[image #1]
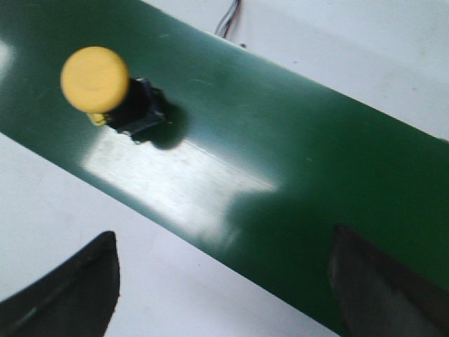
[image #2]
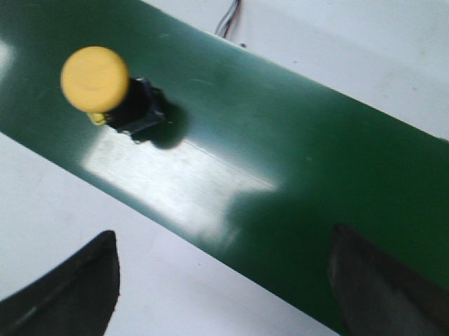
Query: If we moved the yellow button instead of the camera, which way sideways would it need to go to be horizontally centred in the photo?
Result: right
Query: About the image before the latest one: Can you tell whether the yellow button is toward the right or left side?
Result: left
